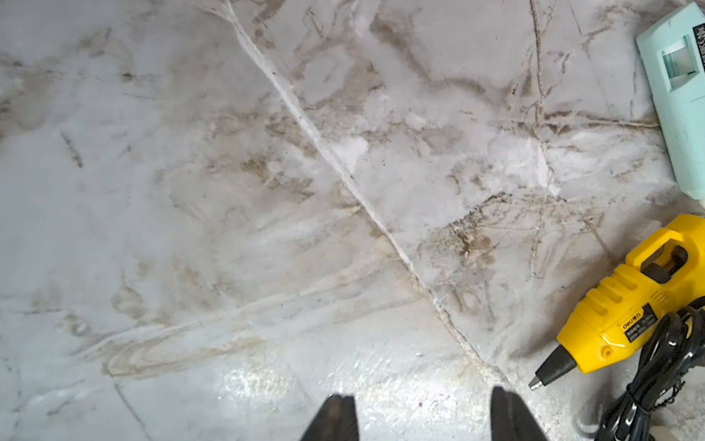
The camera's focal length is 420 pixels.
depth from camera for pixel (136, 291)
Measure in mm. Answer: The depth is 240 mm.
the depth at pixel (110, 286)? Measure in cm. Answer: Close to 24.0 cm.
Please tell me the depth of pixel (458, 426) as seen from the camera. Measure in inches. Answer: Estimated at 9.7 in.
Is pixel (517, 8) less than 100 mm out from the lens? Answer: nope
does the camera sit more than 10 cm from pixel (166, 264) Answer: yep
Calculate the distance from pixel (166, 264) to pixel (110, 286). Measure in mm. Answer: About 27 mm, straight-line.
